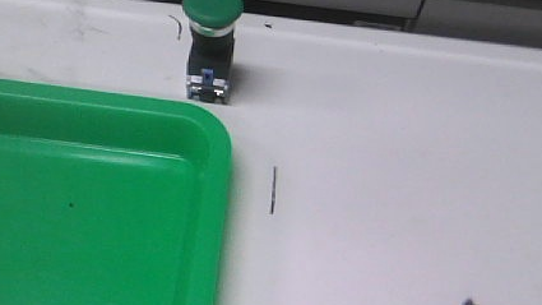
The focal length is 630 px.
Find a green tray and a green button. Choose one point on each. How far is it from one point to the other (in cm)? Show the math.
Green tray: at (28, 213), depth ≈ 38.0 cm
Green button: at (212, 3), depth ≈ 39.3 cm
Difference across the image ≈ 17.1 cm
Depth difference = 39.3 - 38.0 = 1.3 cm
Straight-line distance = √(difference across the image² + depth difference²) = √(17.1² + 1.3²) = 17.1 cm
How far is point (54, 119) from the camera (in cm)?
40.0
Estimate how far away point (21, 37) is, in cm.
46.2
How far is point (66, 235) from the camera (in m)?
0.374
